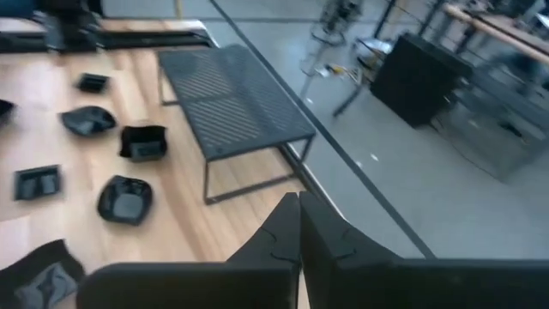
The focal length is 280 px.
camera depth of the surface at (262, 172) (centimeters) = 61.1
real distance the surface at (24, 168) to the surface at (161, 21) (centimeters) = 66.9
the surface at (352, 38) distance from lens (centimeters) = 352.3
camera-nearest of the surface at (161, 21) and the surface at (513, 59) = surface at (161, 21)
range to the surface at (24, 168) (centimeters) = 49.0
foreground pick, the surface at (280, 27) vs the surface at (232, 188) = surface at (232, 188)
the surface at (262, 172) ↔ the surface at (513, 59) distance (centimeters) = 272.2
